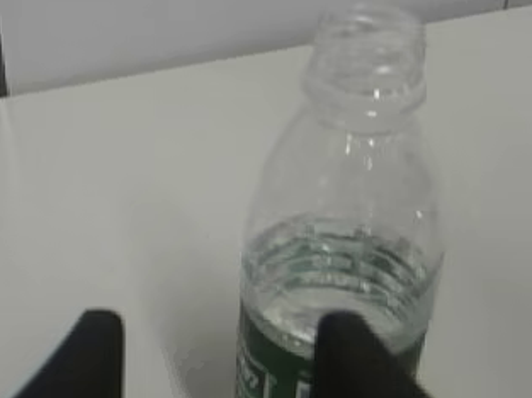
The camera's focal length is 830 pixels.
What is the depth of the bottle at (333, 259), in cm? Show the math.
Actual span ≈ 5.7 cm
Endpoints: (245, 242), (435, 280)
Span in the image = √((435 - 245)² + (280 - 242)²) = 194 px
Distance from the camera = focal length · actual span / span in the image = 830 · 5.7 / 194 = 24.4 cm
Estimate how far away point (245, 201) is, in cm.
43.9
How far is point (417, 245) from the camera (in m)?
0.241
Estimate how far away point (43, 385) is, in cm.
9.3
